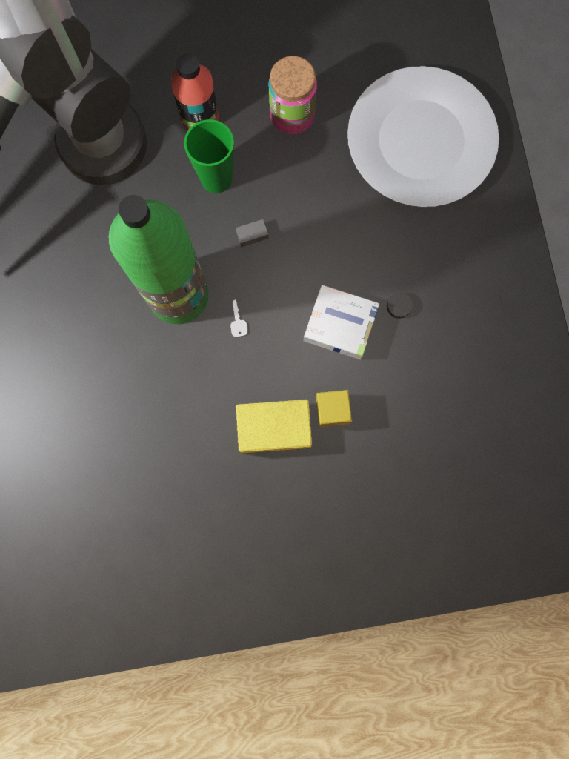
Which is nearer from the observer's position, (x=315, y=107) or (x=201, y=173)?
(x=201, y=173)

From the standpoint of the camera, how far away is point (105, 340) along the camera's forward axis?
1033 millimetres

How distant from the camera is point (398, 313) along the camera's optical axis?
1027 mm

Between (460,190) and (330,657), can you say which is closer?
(330,657)

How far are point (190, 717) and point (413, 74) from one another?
919mm

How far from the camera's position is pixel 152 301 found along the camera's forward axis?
92.6cm

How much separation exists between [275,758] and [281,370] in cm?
57.4

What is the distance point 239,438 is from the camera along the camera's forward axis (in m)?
0.97

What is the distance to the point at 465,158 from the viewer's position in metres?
1.07

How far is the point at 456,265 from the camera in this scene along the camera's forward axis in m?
1.05

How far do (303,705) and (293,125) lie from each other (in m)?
0.78

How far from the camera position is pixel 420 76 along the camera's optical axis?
1085mm

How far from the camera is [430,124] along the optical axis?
3.552ft

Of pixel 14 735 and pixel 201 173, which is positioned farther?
pixel 201 173

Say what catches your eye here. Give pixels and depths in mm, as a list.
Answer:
- bottle (193,91): 984 mm
- block (252,233): 1041 mm

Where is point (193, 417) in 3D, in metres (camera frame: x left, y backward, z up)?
(0.128, -1.014, -0.054)

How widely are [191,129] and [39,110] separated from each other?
0.28m

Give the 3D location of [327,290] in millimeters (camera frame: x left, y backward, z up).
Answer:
(-60, -1015, 124)
